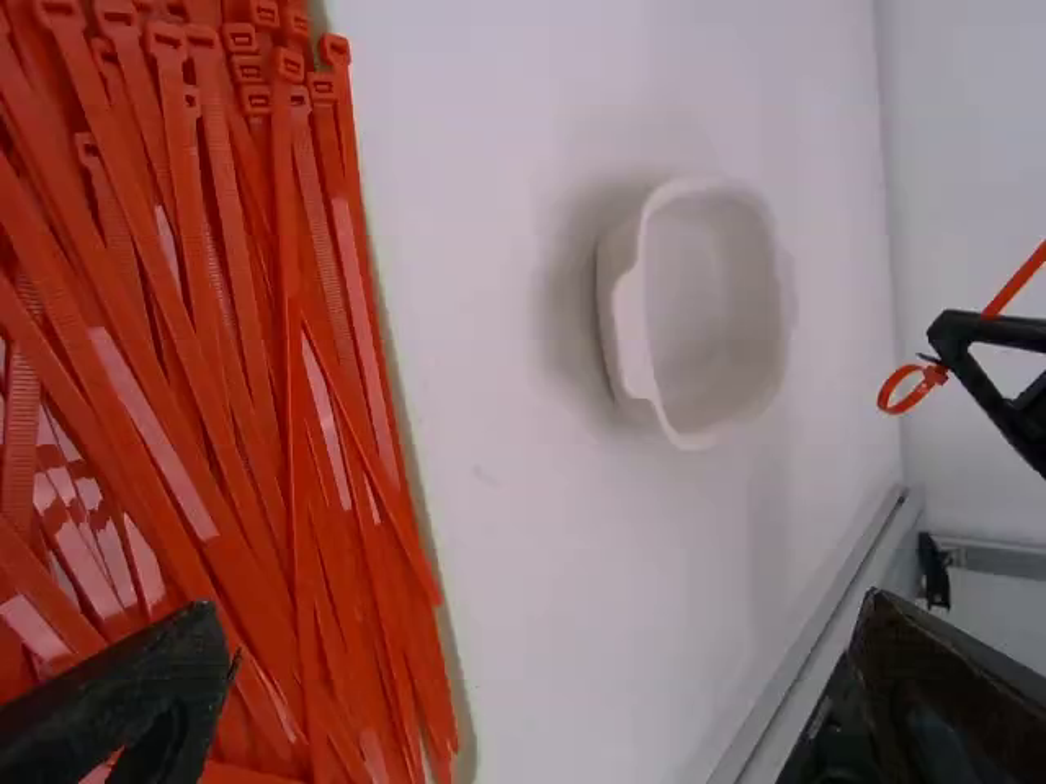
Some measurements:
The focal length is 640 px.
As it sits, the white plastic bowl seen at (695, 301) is 42 mm tall.
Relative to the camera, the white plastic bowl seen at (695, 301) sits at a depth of 425 mm.
